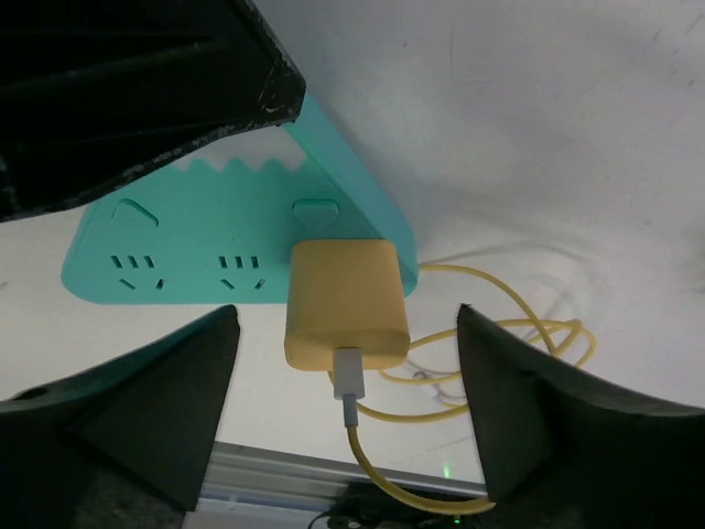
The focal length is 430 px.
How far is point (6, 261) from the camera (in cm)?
20.6
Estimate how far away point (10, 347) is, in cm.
24.1
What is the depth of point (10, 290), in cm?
21.7
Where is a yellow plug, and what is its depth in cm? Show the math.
Pixel: (346, 292)
Edge pixels: (288, 305), (403, 305)
Span in the image = 403 - 288 = 115 px
Real span ≈ 4.0 cm
Depth = focal length · real span / span in the image = 430 · 4.0 / 115 = 15.0 cm
